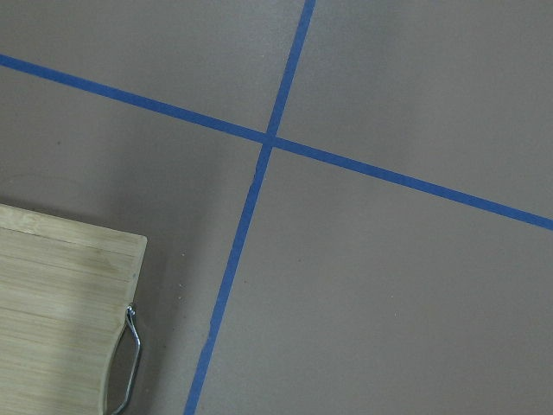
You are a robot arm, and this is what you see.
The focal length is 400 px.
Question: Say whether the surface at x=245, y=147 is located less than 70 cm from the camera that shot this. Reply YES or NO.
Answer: YES.

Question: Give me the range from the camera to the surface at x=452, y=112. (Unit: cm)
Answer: Approximately 40.4 cm.

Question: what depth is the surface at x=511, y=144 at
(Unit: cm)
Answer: Approximately 40.8 cm.

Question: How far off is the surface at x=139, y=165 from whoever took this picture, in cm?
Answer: Approximately 37.7 cm.

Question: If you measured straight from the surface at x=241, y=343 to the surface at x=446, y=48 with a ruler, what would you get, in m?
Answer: Approximately 0.358 m.

